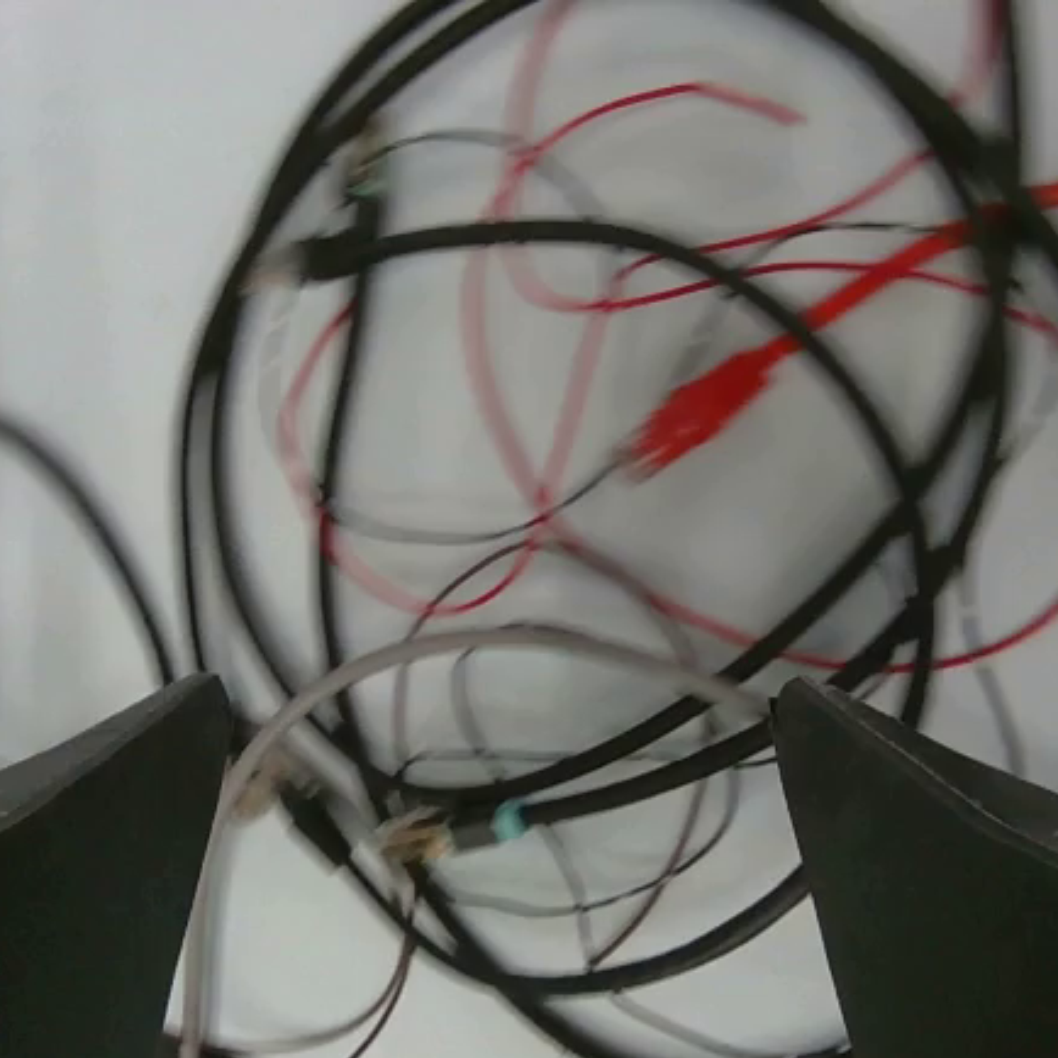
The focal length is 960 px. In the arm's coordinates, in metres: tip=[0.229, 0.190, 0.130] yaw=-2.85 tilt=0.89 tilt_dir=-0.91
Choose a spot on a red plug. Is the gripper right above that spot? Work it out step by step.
Red plug: pixel (705, 408)
Spot straight below the gripper: (681, 619)
Error right in the picture ≈ 0.010 m
Error up in the picture ≈ 0.054 m
Picture right, in the arm's axes = (cos(yaw), sin(yaw)) = (cos(-2.85), sin(-2.85)) = (-0.958, -0.287)
Picture up, in the arm's axes = (-sin(yaw), cos(yaw)) = (0.287, -0.958)
Move = error right × picture right + error up × picture up = 0.010 × (-0.958, -0.287) + 0.054 × (0.287, -0.958) = (0.006, -0.055) m
Target = tip + move = (0.229, 0.190) + (0.006, -0.055) = (0.235, 0.135) m
Distance to move = √(0.006² + (-0.055)²) = 0.055 m
Lined up (within 0.02 m)? 0.055 ≥ 0.02, so no
